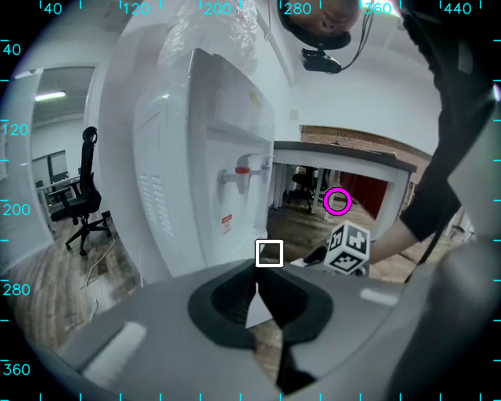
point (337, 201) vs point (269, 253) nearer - Point (269, 253)
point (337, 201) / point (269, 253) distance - 80.6 inches
